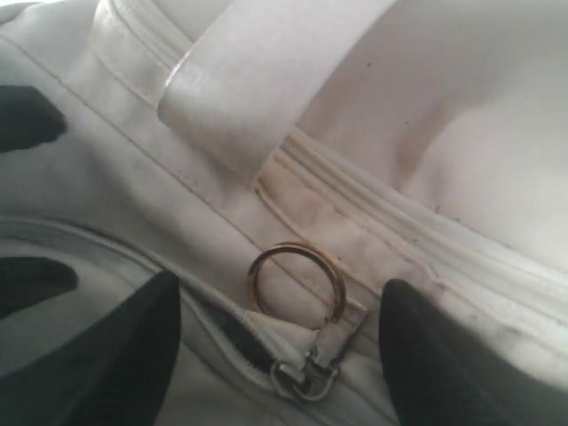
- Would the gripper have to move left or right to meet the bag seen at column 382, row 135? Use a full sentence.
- With the gripper as reference, the bag seen at column 382, row 135 sits to the right.
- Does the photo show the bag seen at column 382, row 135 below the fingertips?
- No.
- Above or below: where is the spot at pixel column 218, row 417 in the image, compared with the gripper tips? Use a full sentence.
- In the image, the spot at pixel column 218, row 417 is below the gripper tips.
